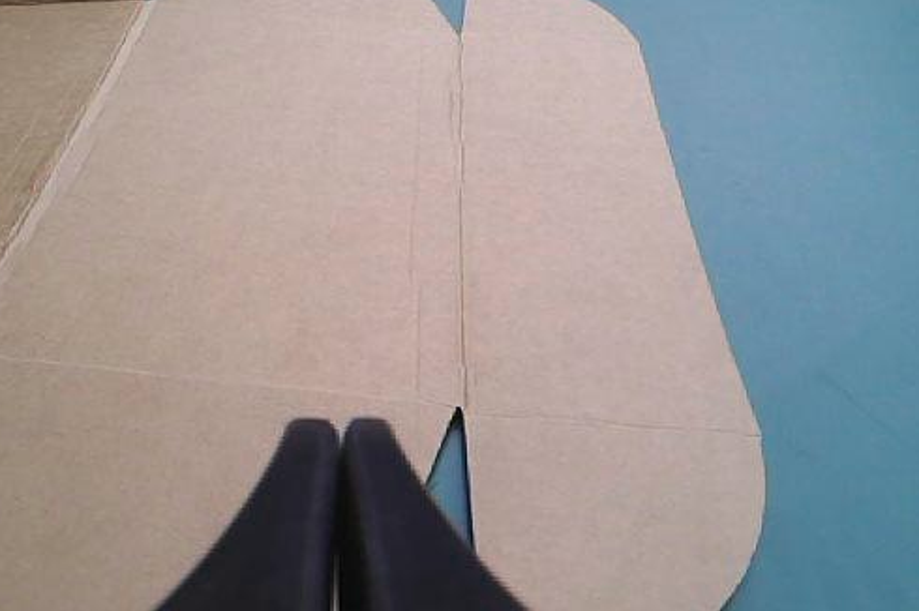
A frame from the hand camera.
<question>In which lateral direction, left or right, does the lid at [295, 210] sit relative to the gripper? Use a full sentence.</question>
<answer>To line up with the lid at [295, 210], the gripper must shift left.</answer>
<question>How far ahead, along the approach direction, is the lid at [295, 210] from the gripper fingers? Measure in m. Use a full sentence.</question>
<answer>The fingertips would draw even with the lid at [295, 210] after a forward move of 0.290 m.</answer>
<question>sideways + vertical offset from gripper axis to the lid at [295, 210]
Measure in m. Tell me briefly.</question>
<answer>You'd move 0.017 m to the left and 0.061 m down.</answer>
